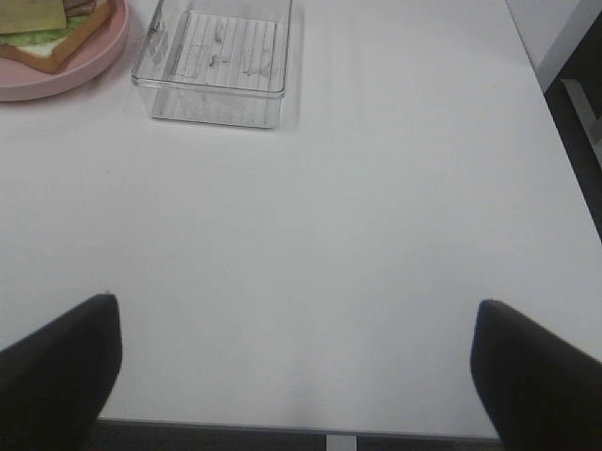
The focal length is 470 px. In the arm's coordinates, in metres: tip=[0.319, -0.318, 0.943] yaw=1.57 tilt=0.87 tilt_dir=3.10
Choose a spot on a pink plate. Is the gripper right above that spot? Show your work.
Pink plate: at (22, 82)
Where the gripper would land: (277, 414)
Offset right in the picture ≈ -0.243 m
Offset up in the picture ≈ 0.287 m
Picture right, in the arm's axes = (cos(yaw), sin(yaw)) = (cos(1.57), sin(1.57)) = (0.001, 1.000)
Picture up, in the arm's axes = (-sin(yaw), cos(yaw)) = (-1.000, 0.001)
Move = offset right × picture right + offset up × picture up = -0.243 × (0.001, 1.000) + 0.287 × (-1.000, 0.001) = (-0.287, -0.243) m
Goal = tip + move = (0.319, -0.318) + (-0.287, -0.243) = (0.032, -0.561) m
Distance to move = √((-0.287)² + (-0.243)²) = 0.376 m
Lined up (within 0.02 m)? 0.376 ≥ 0.02, so no
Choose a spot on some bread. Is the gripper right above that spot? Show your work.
Bread: at (47, 56)
Where the gripper would land: (277, 414)
Offset right in the picture ≈ -0.218 m
Offset up in the picture ≈ 0.305 m
Picture right, in the arm's axes = (cos(yaw), sin(yaw)) = (cos(1.57), sin(1.57)) = (0.001, 1.000)
Picture up, in the arm's axes = (-sin(yaw), cos(yaw)) = (-1.000, 0.001)
Move = offset right × picture right + offset up × picture up = -0.218 × (0.001, 1.000) + 0.305 × (-1.000, 0.001) = (-0.305, -0.218) m
Goal = tip + move = (0.319, -0.318) + (-0.305, -0.218) = (0.014, -0.536) m
Distance to move = √((-0.305)² + (-0.218)²) = 0.375 m
Lined up (within 0.02 m)? 0.375 ≥ 0.02, so no
